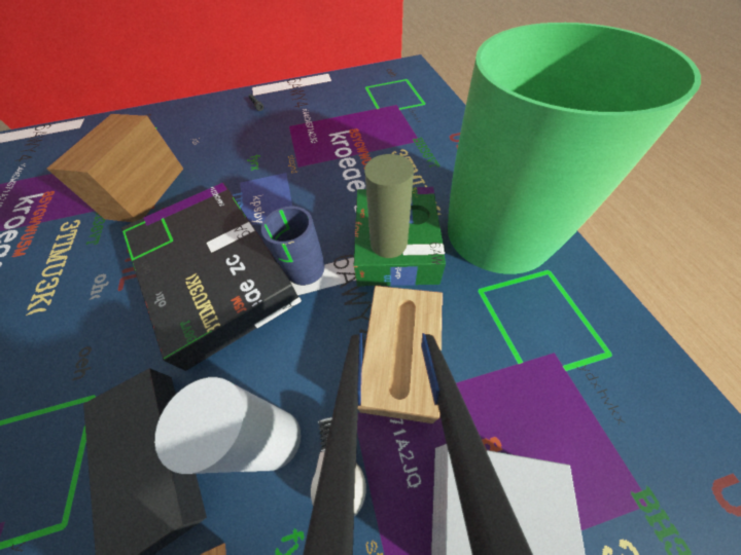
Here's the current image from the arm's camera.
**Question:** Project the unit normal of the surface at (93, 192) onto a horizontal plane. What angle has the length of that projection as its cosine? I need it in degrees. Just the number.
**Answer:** 0

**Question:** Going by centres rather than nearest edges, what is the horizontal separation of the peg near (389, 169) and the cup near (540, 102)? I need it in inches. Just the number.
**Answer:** 3.6

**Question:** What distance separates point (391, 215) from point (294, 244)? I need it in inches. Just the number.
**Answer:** 2.3

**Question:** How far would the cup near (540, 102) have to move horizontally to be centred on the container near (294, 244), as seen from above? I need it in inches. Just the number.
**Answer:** 6.0

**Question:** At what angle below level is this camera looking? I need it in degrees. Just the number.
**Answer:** 57

